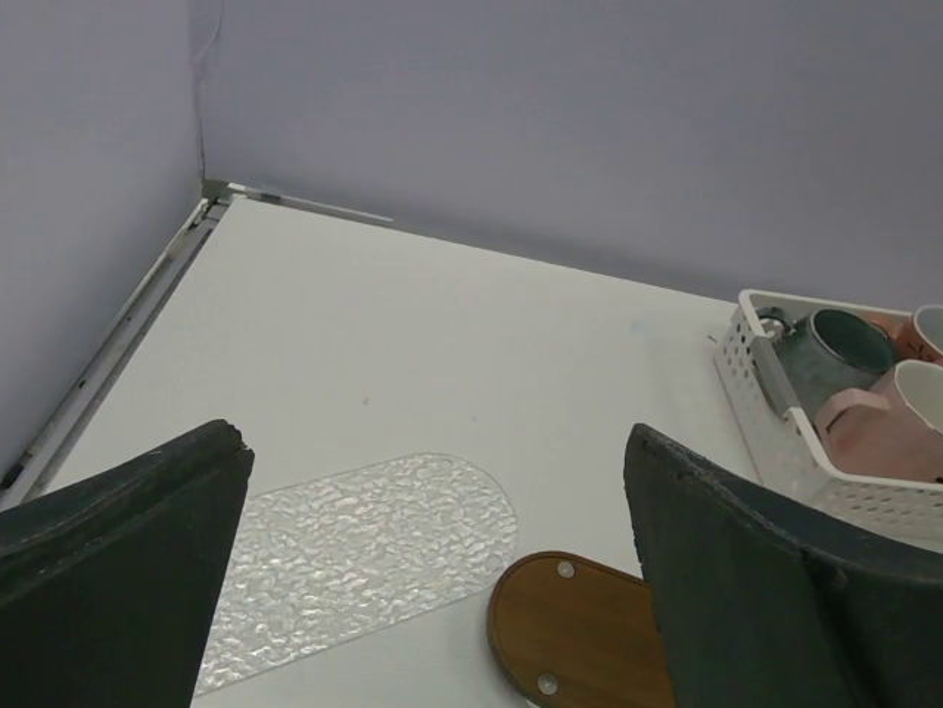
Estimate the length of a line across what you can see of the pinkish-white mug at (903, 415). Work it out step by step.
Actual span ≈ 8.2 cm
Endpoints: (884, 377), (934, 477)
Apparent span = sqrt((934 - 884)^2 + (477 - 377)^2) = 112 px
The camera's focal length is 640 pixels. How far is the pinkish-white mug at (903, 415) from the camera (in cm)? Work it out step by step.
Distance = focal length * actual span / apparent span = 640 * 8.2 / 112 = 46.9 cm
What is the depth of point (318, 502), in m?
0.459
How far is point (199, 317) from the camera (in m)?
0.560
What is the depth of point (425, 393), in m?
0.547
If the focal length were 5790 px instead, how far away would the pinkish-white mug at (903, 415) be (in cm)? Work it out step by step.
Distance = focal length * actual span / apparent span = 5790 * 8.2 / 112 = 423.9 cm
